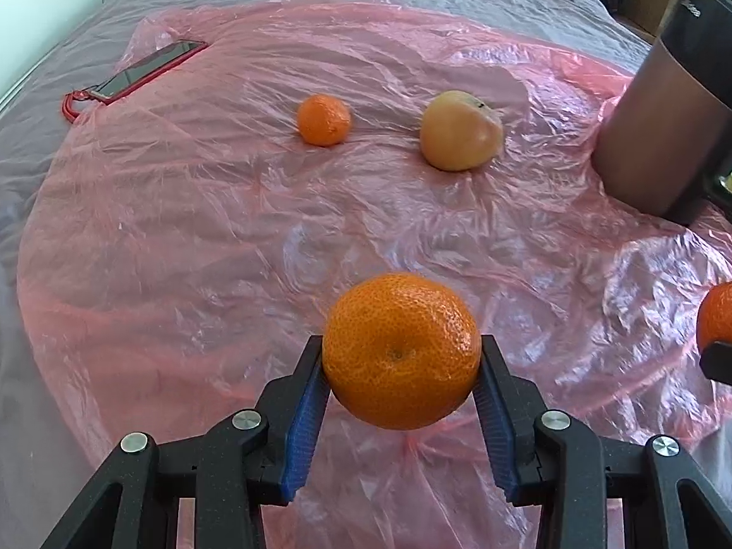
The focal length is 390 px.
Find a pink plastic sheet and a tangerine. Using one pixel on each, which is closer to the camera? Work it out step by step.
Pink plastic sheet: at (190, 243), depth ≈ 22.5 cm
Tangerine: at (401, 343), depth ≈ 9.4 cm
Comparison: 9.4 < 22.5
Closer: tangerine
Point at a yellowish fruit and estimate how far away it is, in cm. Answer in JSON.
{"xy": [460, 131], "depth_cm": 29.3}
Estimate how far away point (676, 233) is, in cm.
28.6
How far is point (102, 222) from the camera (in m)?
0.22
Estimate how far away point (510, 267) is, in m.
0.25
